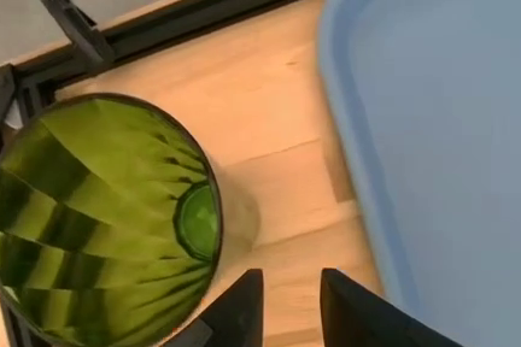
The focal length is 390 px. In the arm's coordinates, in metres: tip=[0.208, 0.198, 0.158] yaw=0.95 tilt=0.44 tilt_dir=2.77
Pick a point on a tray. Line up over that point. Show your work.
Tray: at (481, 86)
Where the gripper would land: (295, 265)
Offset right in the image ≈ 0.121 m
Offset up in the image ≈ 0.116 m
Image right, in the arm's axes = (cos(yaw), sin(yaw)) = (cos(0.95), sin(0.95)) = (0.582, 0.813)
Image up, in the arm's axes = (-sin(yaw), cos(yaw)) = (-0.813, 0.582)
Move = offset right × image right + offset up × image up = 0.121 × (0.582, 0.813) + 0.116 × (-0.813, 0.582) = (-0.024, 0.166) m
Goal = tip + move = (0.208, 0.198) + (-0.024, 0.166) = (0.184, 0.364) m
Distance to move = √((-0.024)² + 0.166²) = 0.168 m
Lined up before moving (within 0.02 m)? 0.168 ≥ 0.02, so no
